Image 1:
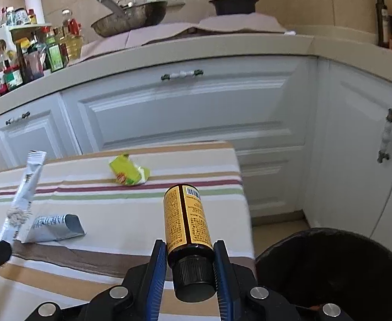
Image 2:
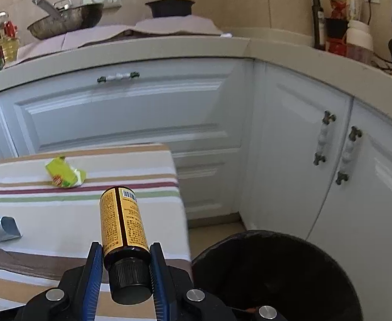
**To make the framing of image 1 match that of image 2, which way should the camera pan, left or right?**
right

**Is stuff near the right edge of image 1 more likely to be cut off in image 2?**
no

